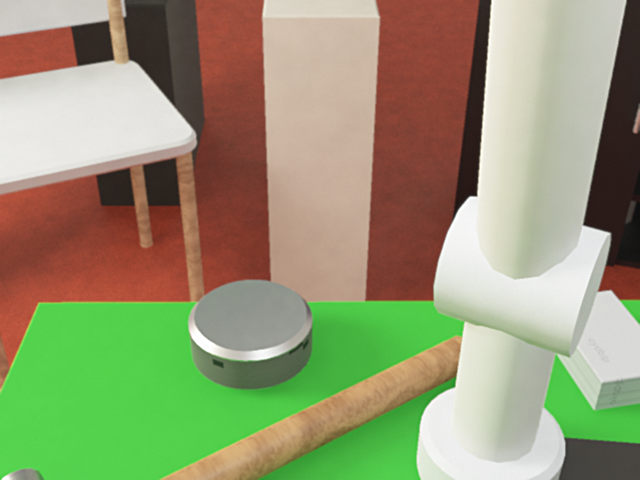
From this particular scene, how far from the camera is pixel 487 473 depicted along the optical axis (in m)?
0.439

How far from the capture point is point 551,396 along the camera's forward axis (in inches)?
21.14

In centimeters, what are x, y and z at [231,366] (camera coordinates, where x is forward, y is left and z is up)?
(52.3, 5.7, -8.2)

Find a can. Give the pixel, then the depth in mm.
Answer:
(251, 335), 532 mm

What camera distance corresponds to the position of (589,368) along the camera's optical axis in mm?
526

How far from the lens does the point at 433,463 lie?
451mm

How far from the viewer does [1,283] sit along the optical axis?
1.800 metres

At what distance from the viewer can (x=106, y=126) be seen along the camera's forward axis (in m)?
1.426

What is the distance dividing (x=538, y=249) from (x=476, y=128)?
147.5 cm

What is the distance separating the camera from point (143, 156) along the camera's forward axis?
135.9 cm

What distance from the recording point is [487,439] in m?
0.437

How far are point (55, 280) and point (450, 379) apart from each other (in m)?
1.445

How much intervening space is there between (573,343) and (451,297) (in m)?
0.061

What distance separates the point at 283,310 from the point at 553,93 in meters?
0.294

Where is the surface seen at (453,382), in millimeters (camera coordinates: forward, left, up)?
(547, -91, -97)

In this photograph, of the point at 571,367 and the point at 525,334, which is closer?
the point at 525,334

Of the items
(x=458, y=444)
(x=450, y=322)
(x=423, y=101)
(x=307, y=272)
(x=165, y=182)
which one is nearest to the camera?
(x=458, y=444)

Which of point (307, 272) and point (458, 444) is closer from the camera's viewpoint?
point (458, 444)
